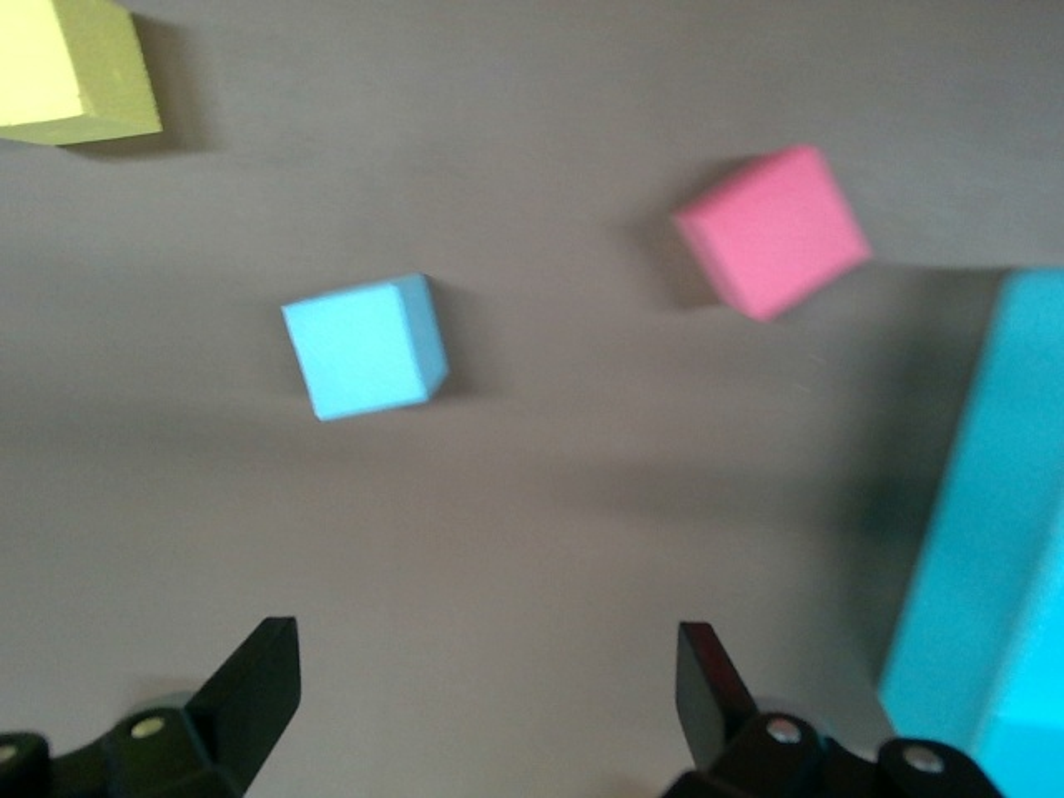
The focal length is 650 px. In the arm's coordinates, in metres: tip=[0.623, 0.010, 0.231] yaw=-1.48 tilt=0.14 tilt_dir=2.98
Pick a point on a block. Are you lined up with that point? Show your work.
Block: pixel (75, 87)
Where the gripper would land: (527, 402)
Error right in the image ≈ -0.202 m
Error up in the image ≈ 0.167 m
Image right, in the arm's axes = (cos(yaw), sin(yaw)) = (cos(-1.48), sin(-1.48)) = (0.091, -0.996)
Image up, in the arm's axes = (-sin(yaw), cos(yaw)) = (0.996, 0.091)
Move = error right · image right + error up · image up = -0.202 · (0.091, -0.996) + 0.167 · (0.996, 0.091) = (0.148, 0.216) m
New position = tip + move = (0.623, 0.010) + (0.148, 0.216) = (0.771, 0.226) m
Distance to move = √(0.148² + 0.216²) = 0.262 m
Lined up (within 0.02 m)? 0.262 ≥ 0.02, so no
